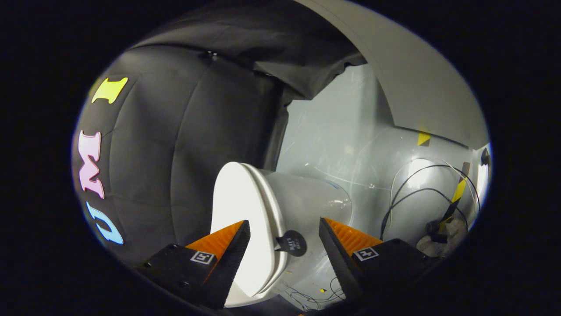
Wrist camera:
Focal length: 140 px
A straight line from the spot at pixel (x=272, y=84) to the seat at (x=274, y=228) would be 32.9 inches long.
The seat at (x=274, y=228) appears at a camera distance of 6.9 inches.
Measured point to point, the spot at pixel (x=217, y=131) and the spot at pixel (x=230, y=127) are 2.7 inches apart.
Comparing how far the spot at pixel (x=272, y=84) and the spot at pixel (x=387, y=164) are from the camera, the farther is the spot at pixel (x=272, y=84).
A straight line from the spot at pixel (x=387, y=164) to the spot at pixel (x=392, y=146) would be 2.4 inches long.
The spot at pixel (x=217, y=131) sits 23.2 inches from the camera.
